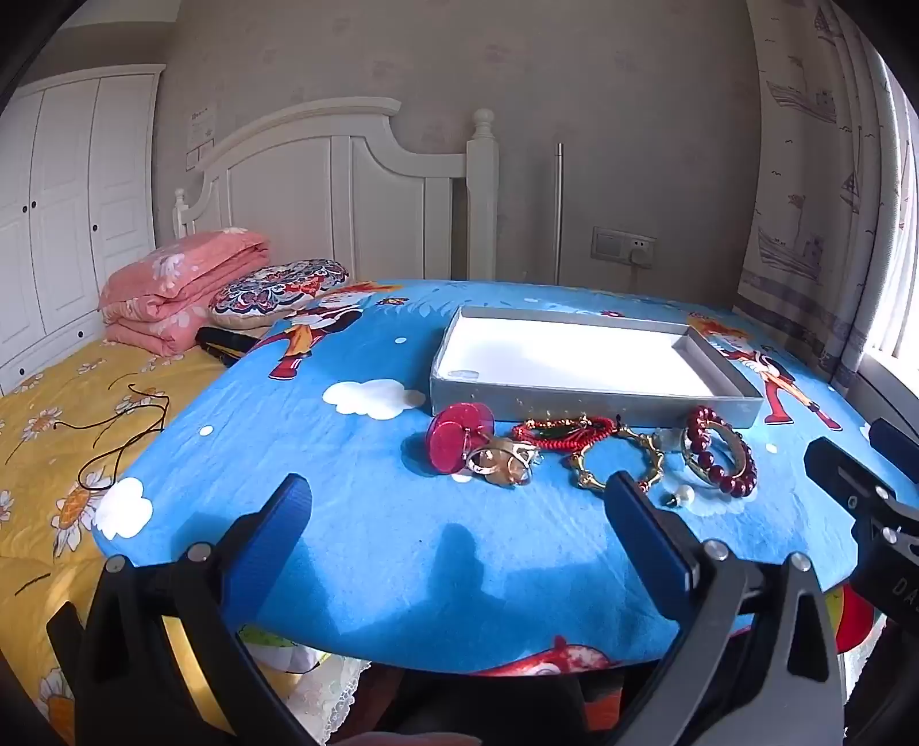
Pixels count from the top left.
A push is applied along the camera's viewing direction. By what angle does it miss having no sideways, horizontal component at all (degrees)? 61
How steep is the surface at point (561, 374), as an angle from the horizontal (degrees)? 1
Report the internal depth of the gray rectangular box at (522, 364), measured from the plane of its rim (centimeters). 3
